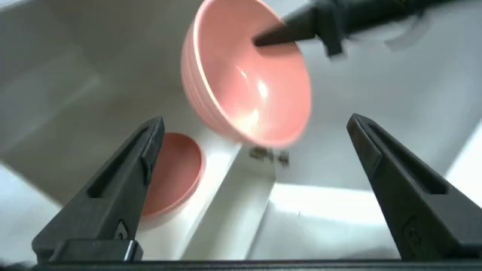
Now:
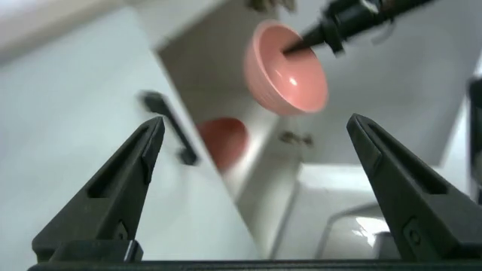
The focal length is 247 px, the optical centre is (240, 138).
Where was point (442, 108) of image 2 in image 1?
[448, 135]
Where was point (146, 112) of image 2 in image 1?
out of view
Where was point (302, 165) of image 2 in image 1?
[275, 184]
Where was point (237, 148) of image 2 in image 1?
[187, 181]
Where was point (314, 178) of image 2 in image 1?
[288, 197]
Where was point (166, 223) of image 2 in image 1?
out of view
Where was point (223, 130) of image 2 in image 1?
[171, 151]
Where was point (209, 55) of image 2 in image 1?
[162, 44]
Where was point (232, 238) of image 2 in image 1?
out of view
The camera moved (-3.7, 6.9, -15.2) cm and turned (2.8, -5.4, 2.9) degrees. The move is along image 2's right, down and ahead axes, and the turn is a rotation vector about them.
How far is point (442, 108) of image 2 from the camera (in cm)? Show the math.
In image 1: (448, 135)
Lens distortion: small
Without the rotation = (448, 135) rotated by (-2.8, 5.4, -2.9) degrees = (491, 135)
Parallax in x = 491 - 442 = 49 px
Pixels from centre = 491 - 240 = 251 px
Depth = (focal length × move right - pixels from centre × move ahead) / parallax = (247 × (-3.7) - 251 × (-15.2)) / 49 = (-913.9 - (-3815.2)) / 49 = 2901.3 / 49 = 59.2 cm
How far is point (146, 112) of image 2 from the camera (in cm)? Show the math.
In image 1: out of view, so can't triangulate
Depth ≈ 25.2 cm
